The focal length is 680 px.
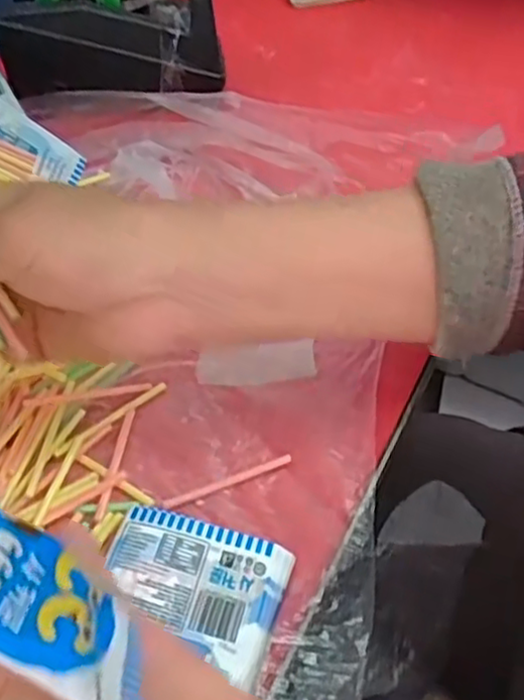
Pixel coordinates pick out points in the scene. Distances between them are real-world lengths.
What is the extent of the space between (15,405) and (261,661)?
0.17 m

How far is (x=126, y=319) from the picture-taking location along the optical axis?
257mm

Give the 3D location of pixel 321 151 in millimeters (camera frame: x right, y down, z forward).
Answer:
(38, -126, 424)

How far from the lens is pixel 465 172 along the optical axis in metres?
0.28

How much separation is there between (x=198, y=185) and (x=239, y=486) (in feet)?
0.67

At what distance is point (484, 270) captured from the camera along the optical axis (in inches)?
10.61

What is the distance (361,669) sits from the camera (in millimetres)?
277

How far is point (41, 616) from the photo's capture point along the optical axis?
0.18 metres

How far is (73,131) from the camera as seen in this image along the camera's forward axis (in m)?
0.46

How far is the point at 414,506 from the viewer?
0.40 meters

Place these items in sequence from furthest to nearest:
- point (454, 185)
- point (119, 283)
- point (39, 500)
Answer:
point (39, 500), point (454, 185), point (119, 283)

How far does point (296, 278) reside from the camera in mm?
267

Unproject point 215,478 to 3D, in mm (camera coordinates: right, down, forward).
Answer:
(-22, 60, 327)

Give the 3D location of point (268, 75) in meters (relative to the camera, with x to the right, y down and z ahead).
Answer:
(0.005, -0.224, 0.539)

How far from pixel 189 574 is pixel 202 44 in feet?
1.14

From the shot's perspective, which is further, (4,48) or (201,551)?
(4,48)

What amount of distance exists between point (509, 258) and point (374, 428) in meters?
0.12

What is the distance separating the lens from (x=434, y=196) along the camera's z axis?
0.900 ft

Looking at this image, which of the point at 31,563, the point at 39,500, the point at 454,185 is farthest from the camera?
the point at 39,500

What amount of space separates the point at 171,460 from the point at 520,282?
17.8cm

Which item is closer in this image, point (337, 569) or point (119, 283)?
point (119, 283)
